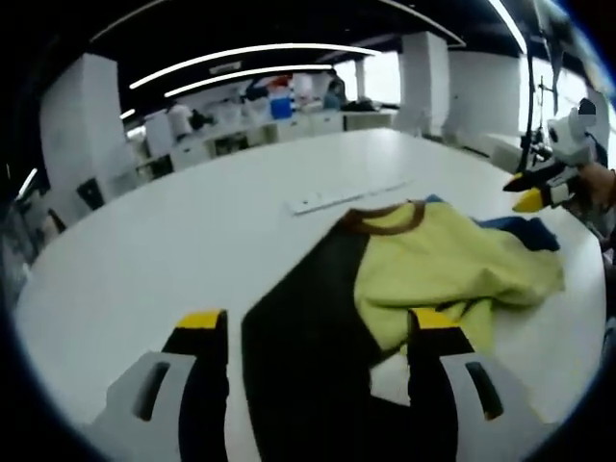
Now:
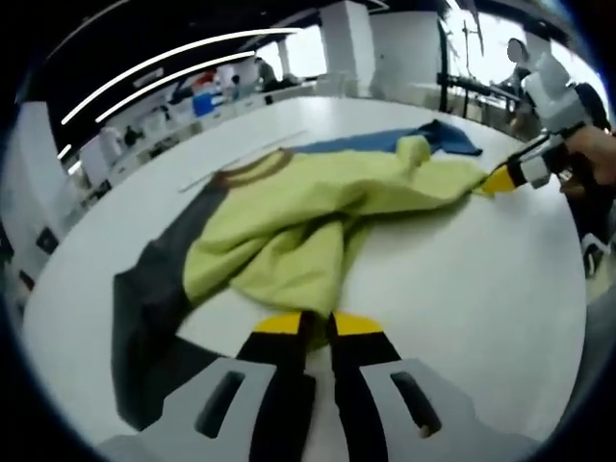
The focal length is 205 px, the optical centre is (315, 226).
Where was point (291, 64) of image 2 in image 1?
[366, 87]
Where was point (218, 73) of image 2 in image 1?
[293, 79]
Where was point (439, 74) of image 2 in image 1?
[523, 137]
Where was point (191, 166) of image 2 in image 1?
[295, 182]
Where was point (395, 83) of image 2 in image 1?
[467, 128]
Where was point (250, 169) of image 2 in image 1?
[383, 216]
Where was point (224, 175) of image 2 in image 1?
[359, 215]
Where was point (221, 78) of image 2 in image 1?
[296, 85]
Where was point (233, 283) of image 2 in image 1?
[403, 348]
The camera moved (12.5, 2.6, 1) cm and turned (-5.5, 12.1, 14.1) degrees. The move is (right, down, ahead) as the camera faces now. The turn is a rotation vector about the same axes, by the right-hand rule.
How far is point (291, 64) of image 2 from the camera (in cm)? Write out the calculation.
Same point in image 1: (366, 87)
Lens distortion: too large to triangulate
Depth ≈ 411.7 cm
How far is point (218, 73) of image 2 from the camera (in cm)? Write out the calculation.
Same point in image 1: (293, 79)
Lens distortion: too large to triangulate
Depth ≈ 388.1 cm
